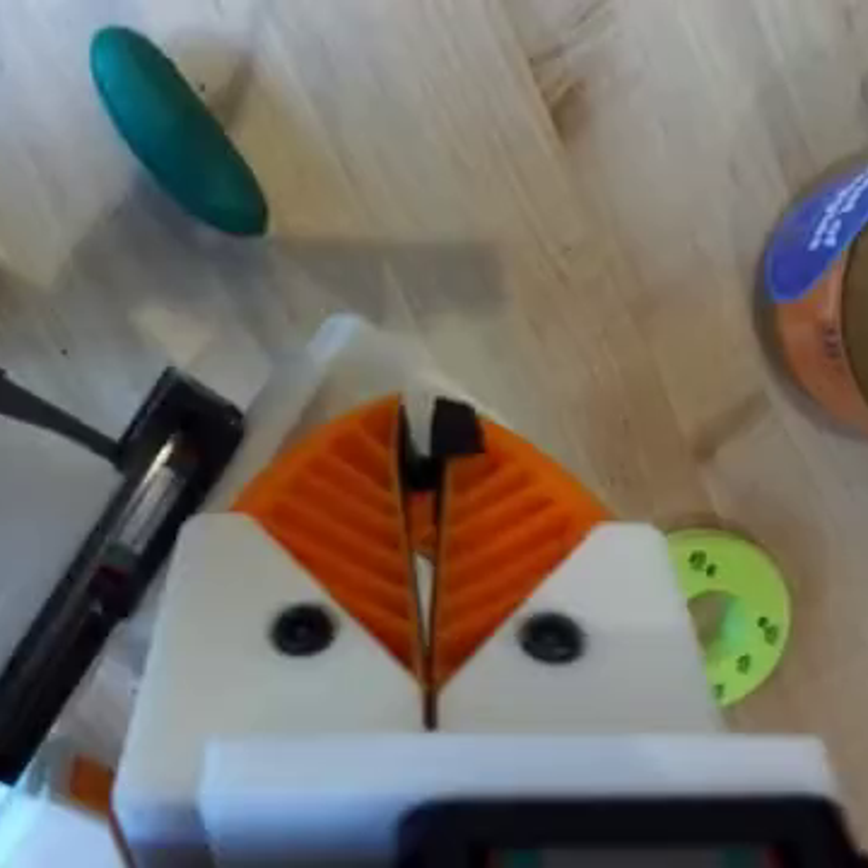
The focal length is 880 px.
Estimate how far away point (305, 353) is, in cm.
20.0
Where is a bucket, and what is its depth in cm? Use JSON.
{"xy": [794, 338], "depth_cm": 38.4}
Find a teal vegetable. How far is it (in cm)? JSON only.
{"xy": [174, 128], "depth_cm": 33.6}
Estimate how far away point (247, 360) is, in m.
0.376
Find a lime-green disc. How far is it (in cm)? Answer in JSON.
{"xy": [731, 616], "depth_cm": 42.7}
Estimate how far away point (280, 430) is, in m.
0.193
